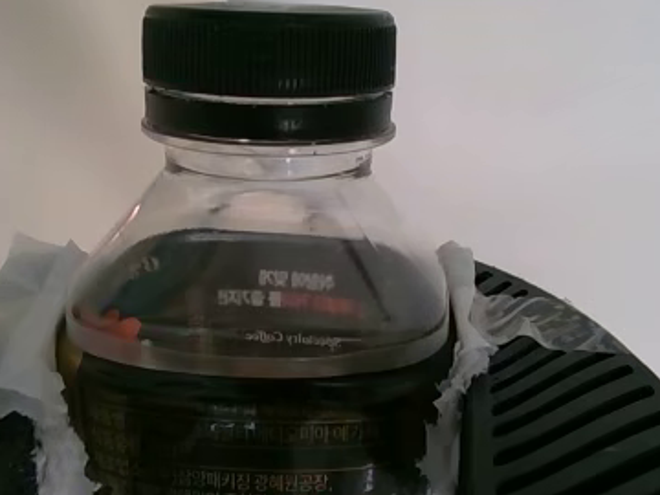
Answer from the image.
From the camera's viewpoint, the farther of the coffee bottle at <259, 473> and the surface at <121, 87> is the surface at <121, 87>.
Comparing how far the surface at <486, 204> and the surface at <475, 8> are from the camera, the farther is the surface at <486, 204>.
Seen from the camera, the surface at <637, 285> lies at a depth of 36.1 in.
Of the two, the surface at <202, 21> and the surface at <605, 85>, the one nearest the camera is the surface at <202, 21>.
The distance from the coffee bottle at <259, 473> to the surface at <475, 8> is 23.0 in.
